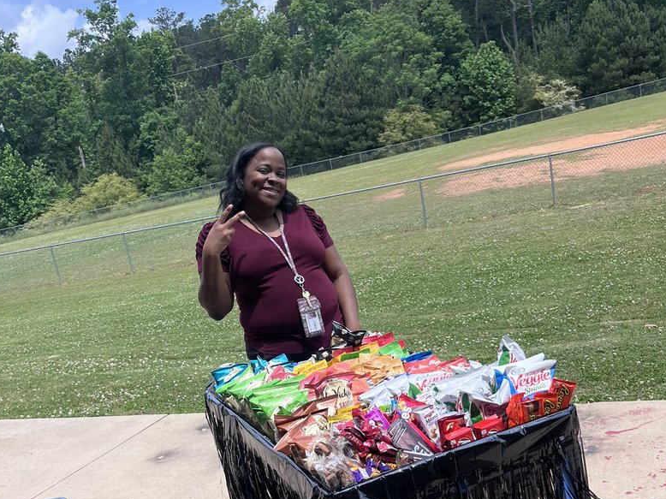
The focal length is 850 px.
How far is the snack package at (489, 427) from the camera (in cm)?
248.6
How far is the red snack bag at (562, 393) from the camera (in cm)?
258.0
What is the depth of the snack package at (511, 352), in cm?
284.6
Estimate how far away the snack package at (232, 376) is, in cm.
368.5
